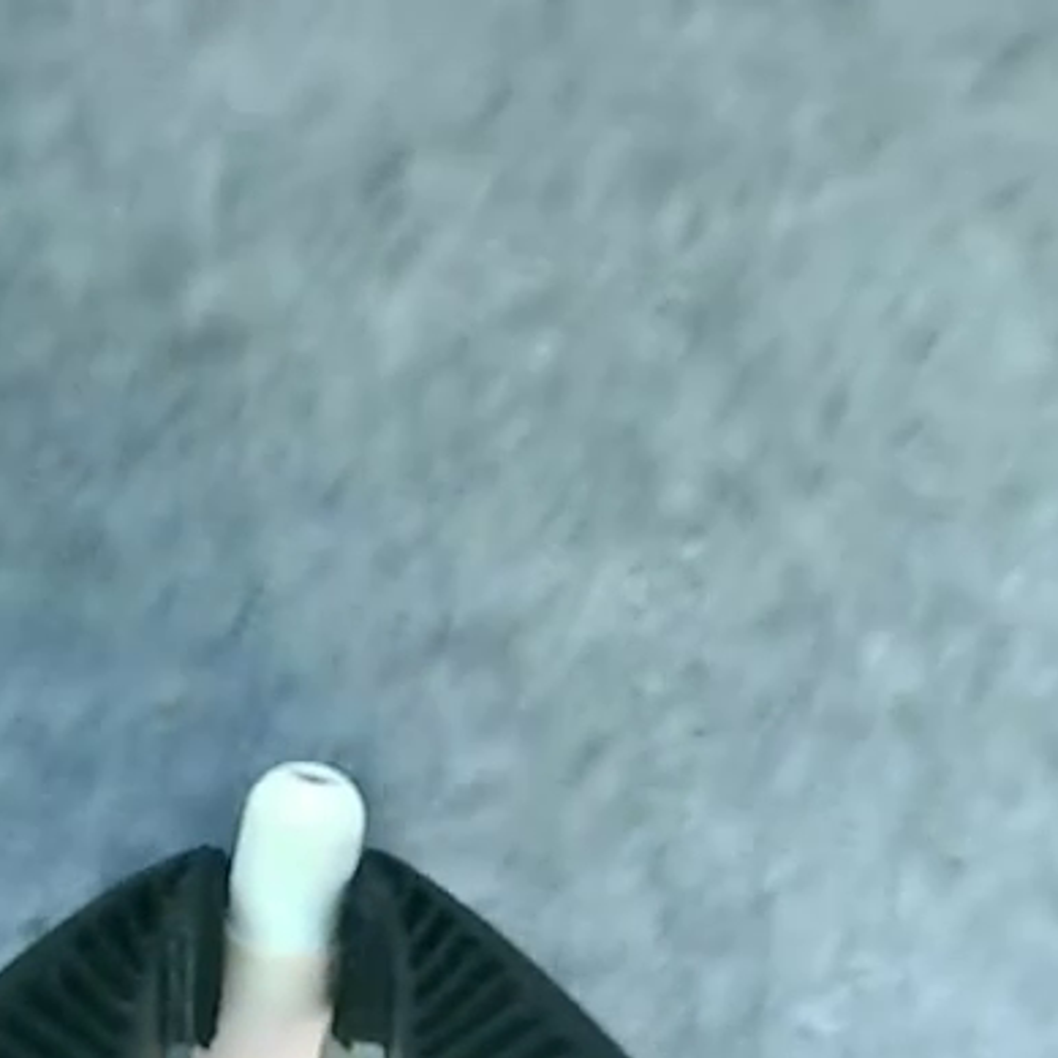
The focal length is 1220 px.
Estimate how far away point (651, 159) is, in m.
0.11
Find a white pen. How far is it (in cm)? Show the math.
Location: (297, 828)
Endpoints: (219, 1030), (320, 1052)
Size in pixels = √((320 - 219)² + (1052 - 1030)²) = 103 px
True size ≈ 1.0 cm
Distance = focal length · true size / size in pixels = 1220 · 1.0 / 103 = 11.8 cm
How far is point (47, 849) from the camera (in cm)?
12.6
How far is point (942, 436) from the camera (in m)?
0.11
